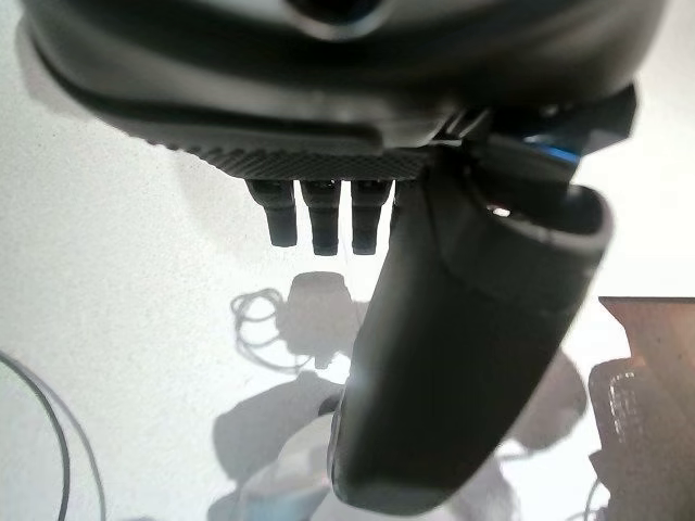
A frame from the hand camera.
Looking at this photo, what's the depth of the surface at (102, 435) in mm? No need to be exact.
Answer: Approximately 519 millimeters.
Can you tell how far the surface at (222, 181) is from the camera in mm? No need to be exact.
Answer: Maybe 624 millimeters.
Of the surface at (659, 131) and the surface at (547, 422), which sits deeper in the scene?
Answer: The surface at (659, 131) sits farther back.
camera to the surface at (93, 442) distance pls
(Unit: mm) No need to be exact.
Answer: It's 517 millimeters away.
distance from camera to the surface at (264, 346) in mm? No need to be exact.
Answer: 552 millimeters or so.
Range to the surface at (100, 205) in mm? No need to be exact.
Answer: Approximately 594 millimeters.
